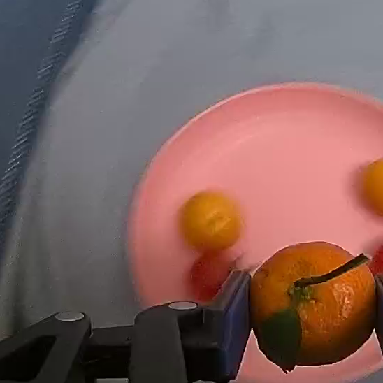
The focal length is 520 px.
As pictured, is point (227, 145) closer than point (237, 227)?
No

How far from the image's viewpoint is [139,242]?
31.9 cm

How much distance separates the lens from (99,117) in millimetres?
386

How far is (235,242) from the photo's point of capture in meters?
0.311

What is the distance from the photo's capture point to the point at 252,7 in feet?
1.372

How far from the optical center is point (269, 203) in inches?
13.00

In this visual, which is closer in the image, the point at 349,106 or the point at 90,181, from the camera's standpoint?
the point at 349,106

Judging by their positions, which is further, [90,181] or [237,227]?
[90,181]

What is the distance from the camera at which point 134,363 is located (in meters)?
0.084

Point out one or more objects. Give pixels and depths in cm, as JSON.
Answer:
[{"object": "pink plate", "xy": [288, 132], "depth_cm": 34.6}, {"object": "leafy orange mandarin", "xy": [314, 314], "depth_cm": 12.4}]

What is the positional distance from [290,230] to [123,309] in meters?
0.116

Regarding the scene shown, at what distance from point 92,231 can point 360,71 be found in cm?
22.7

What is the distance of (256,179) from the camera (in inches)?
13.33

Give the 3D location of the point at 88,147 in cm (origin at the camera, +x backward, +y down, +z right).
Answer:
(-37.4, -3.1, -7.6)

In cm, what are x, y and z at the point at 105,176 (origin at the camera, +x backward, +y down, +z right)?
(-36.2, -1.0, -6.1)

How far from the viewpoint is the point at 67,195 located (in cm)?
35.6

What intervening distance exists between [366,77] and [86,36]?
0.783 ft

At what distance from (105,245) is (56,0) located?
0.205 meters
